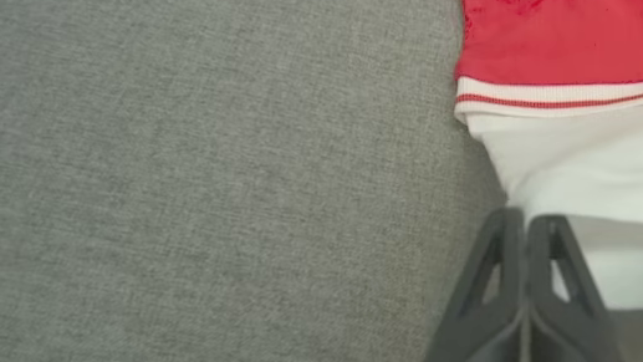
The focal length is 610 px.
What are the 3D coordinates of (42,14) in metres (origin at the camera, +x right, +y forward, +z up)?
(-0.088, 0.231, 0.055)

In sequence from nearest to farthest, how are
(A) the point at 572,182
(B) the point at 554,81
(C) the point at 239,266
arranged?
1. (A) the point at 572,182
2. (C) the point at 239,266
3. (B) the point at 554,81

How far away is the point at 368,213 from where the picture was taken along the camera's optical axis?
0.190 metres

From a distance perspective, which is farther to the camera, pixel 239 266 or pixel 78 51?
pixel 78 51

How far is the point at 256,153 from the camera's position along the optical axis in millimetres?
201

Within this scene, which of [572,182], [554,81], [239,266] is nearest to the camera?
[572,182]

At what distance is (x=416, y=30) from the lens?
23.1 centimetres

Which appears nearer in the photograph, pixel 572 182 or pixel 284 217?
pixel 572 182

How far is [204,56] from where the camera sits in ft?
0.726

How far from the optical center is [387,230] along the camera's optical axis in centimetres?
18.8

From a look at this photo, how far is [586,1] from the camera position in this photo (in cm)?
23.4

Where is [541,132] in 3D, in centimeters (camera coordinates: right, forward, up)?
(7.0, 18.9, 1.6)

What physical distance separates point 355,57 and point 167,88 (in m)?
0.061

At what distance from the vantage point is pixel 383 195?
193 mm

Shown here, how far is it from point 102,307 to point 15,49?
0.305 ft

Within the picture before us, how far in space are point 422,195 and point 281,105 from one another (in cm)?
5.5

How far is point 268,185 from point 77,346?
0.064m

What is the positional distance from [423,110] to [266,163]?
5.5cm

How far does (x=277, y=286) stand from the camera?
18.1 cm

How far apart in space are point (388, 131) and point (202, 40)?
7.1 centimetres

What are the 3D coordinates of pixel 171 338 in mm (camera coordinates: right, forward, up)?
(-38, 176, -42)

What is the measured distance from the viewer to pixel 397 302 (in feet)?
0.581

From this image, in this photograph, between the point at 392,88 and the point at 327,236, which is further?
the point at 392,88
